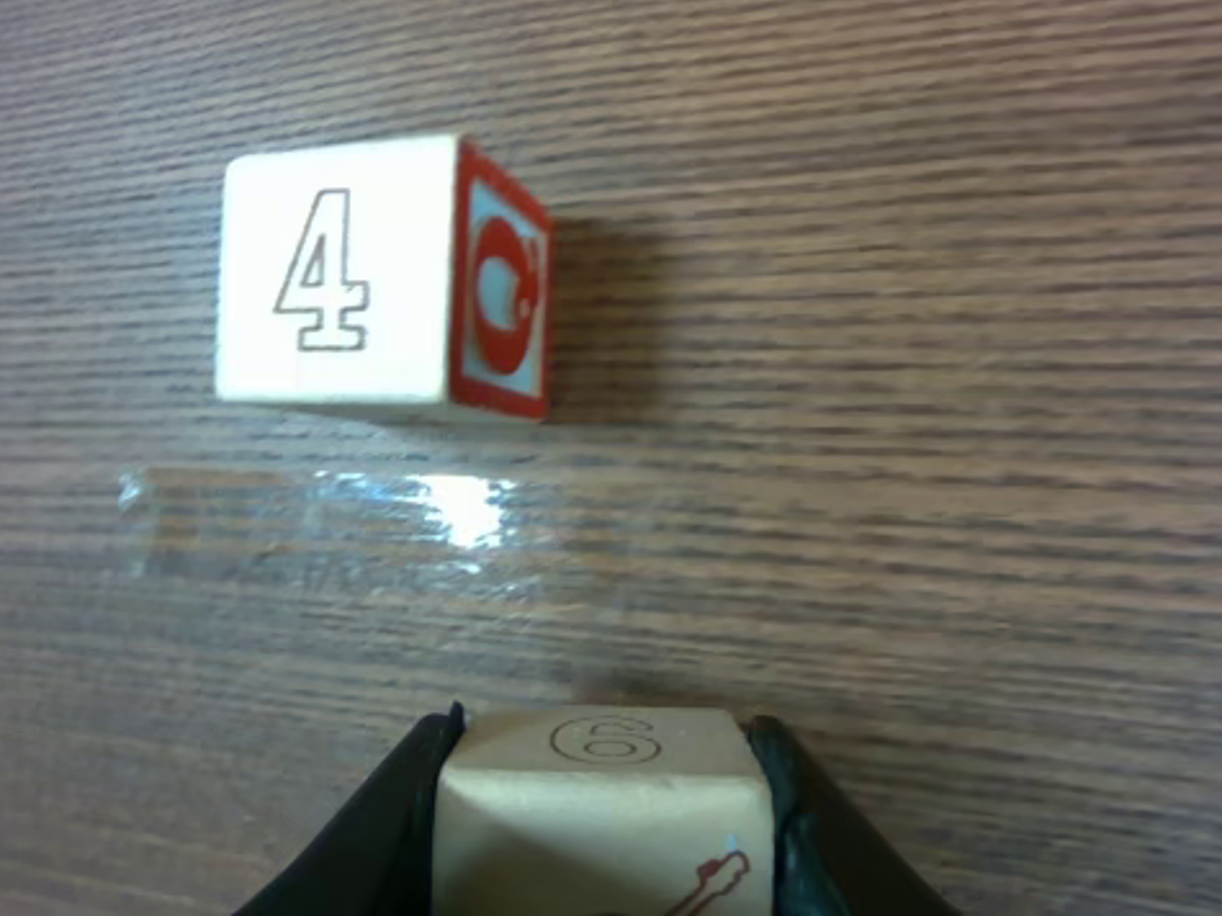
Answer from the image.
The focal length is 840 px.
Could a parallel gripper set to 2 centimeters close around the cube at x=387, y=263?
Answer: No.
